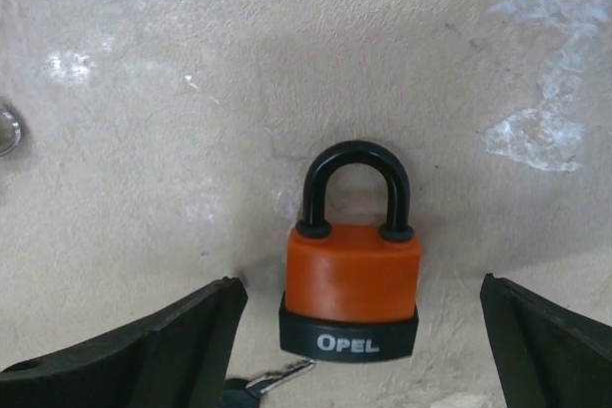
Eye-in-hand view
In the horizontal range covered by the key @ 242,394 and the padlock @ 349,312, is the padlock at the right or left end? right
Measuring horizontal pixel position from the image's left edge, is the padlock farther from that edge than the key @ 242,394? yes
Scanning the photo bottom row first and moving up, which gets encountered later, the padlock or the key @ 242,394? the padlock
